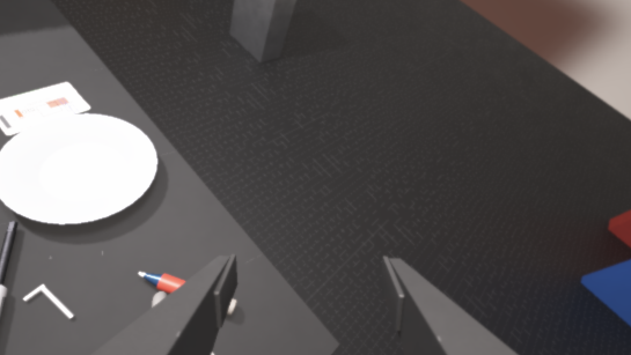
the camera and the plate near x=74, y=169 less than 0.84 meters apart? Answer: Yes
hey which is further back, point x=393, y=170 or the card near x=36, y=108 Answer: Point x=393, y=170 is farther.
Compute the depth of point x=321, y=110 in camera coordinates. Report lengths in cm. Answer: Point x=321, y=110 sits about 180.2 centimeters away.
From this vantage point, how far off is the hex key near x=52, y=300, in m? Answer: It's about 0.270 meters away.
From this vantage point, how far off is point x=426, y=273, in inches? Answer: 55.3 inches.
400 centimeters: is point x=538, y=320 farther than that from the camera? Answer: No
